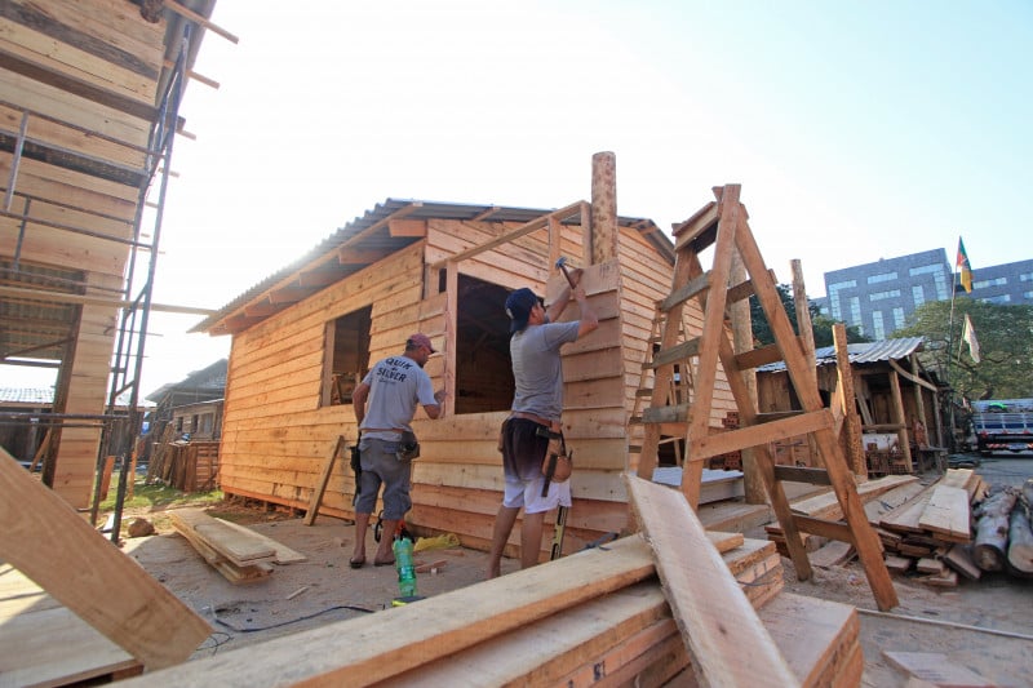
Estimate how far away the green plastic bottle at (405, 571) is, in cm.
301.0
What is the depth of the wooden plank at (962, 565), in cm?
371.3
